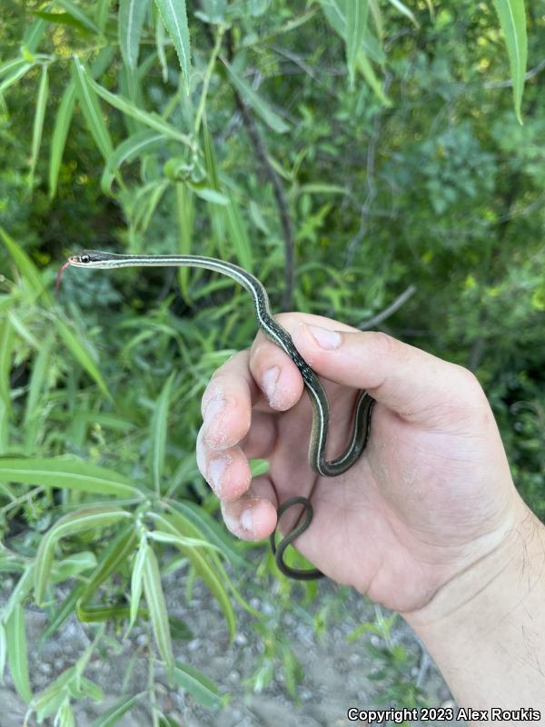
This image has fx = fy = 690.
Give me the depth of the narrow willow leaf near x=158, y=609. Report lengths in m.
0.33 m.

